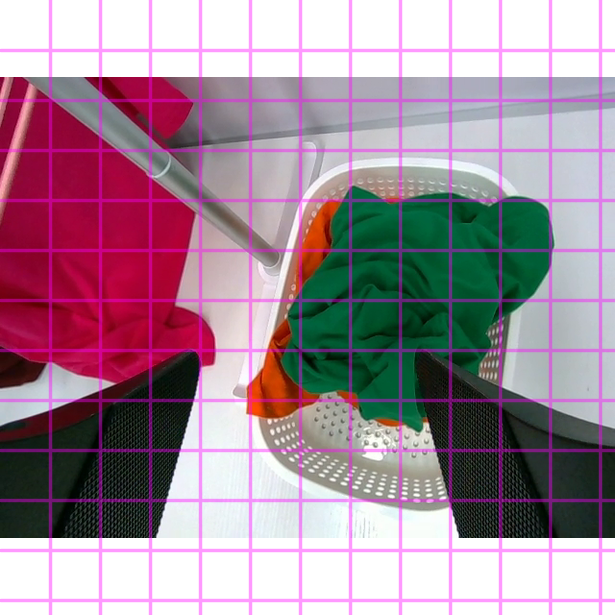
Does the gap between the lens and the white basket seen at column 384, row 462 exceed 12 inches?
yep
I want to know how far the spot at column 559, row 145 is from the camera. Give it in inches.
17.6 inches
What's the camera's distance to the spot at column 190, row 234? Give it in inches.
22.9 inches
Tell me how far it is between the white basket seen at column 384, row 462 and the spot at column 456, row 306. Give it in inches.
7.7 inches
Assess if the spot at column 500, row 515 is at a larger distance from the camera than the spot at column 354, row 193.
nope
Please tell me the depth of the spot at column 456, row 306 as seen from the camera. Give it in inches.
12.9 inches
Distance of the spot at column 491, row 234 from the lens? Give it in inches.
13.2 inches
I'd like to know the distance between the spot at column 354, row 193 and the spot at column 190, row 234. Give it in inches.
12.0 inches
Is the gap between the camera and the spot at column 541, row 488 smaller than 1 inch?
nope
